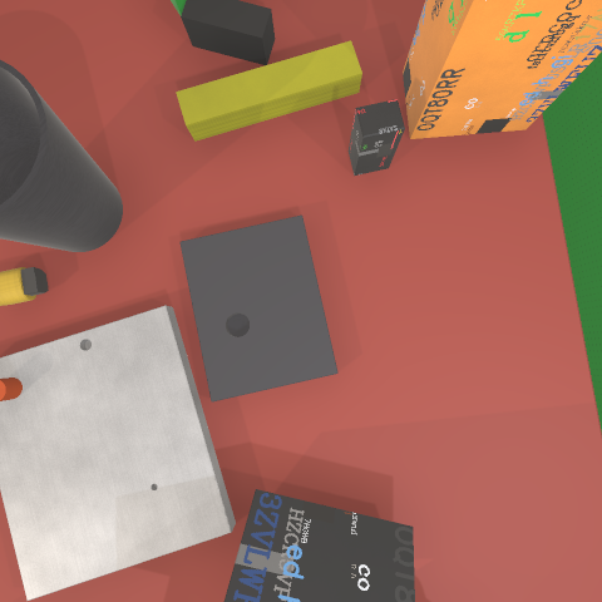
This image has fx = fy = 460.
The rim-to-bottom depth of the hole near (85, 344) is 0.7 centimeters.
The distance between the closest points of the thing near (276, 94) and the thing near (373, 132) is 4.0 centimeters.
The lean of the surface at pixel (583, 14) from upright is 0°.
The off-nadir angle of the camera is 6°.
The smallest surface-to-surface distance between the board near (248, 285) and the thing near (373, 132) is 4.8 centimeters.
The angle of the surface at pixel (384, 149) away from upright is 0°.
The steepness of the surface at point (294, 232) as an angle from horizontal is 0°.
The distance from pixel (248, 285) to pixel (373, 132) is 12.3 centimeters.
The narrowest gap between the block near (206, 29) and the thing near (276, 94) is 1.5 centimeters.
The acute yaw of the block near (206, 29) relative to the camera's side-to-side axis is 16°.
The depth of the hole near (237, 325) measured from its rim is 0.7 centimeters.
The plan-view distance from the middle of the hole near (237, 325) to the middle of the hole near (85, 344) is 9.8 centimeters.
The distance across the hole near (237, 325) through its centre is 1.6 centimeters.
